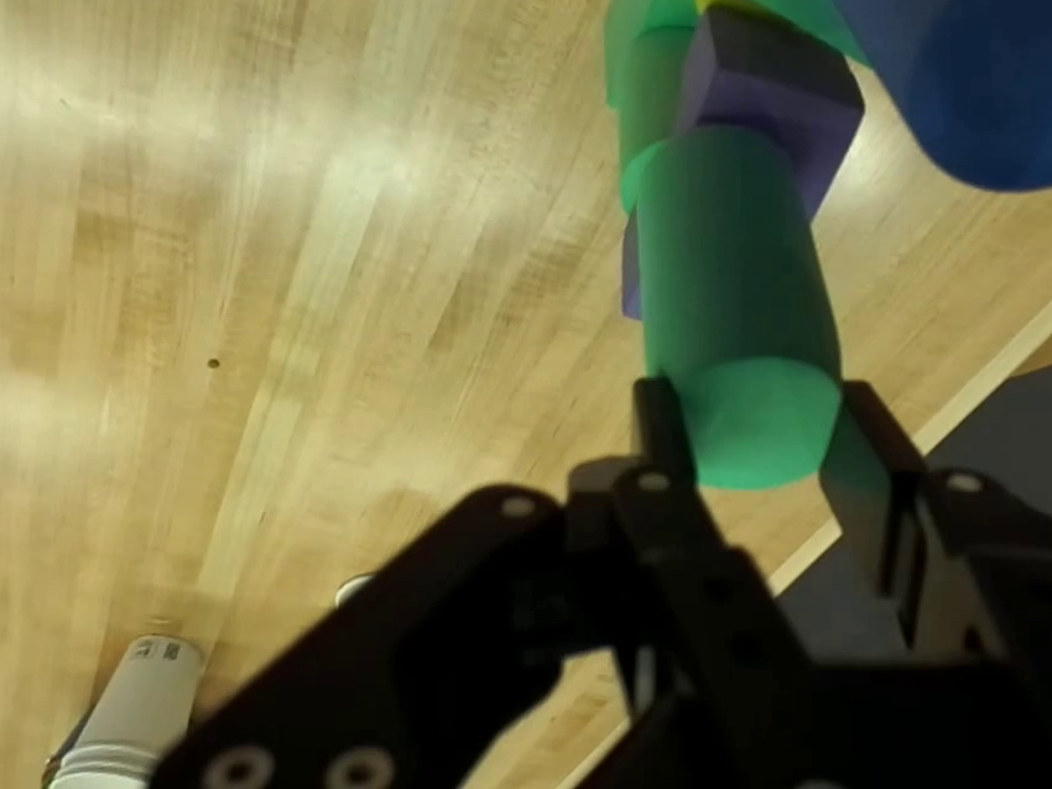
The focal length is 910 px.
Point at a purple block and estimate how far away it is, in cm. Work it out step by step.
Location: (767, 79)
Opposite edges: (685, 62), (849, 146)
Apparent size = √((849 − 685)² + (146 − 62)²) = 184 px
Physical size ≈ 4.4 cm
Depth = focal length × physical size / apparent size = 910 × 4.4 / 184 = 21.8 cm
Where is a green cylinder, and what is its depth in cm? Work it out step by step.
Location: (739, 323)
Opposite edges: (643, 314), (828, 300)
Apparent size = √((828 − 643)² + (314 − 300)²) = 186 px
Physical size ≈ 3.4 cm
Depth = focal length × physical size / apparent size = 910 × 3.4 / 186 = 16.6 cm
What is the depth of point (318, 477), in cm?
58.0
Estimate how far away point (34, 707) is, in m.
0.774
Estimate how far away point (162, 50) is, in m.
0.398
